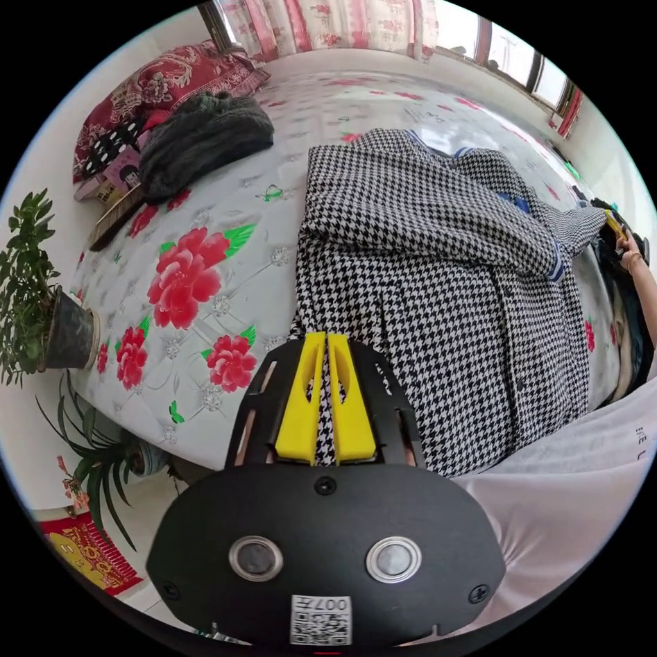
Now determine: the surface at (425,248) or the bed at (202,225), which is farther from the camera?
the bed at (202,225)
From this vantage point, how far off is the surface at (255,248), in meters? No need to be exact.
0.29 meters
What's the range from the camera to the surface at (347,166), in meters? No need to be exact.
0.26 meters
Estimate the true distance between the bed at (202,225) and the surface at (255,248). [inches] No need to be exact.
6 inches
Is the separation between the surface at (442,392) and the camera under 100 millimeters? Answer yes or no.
no
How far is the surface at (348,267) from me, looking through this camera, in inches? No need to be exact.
9 inches
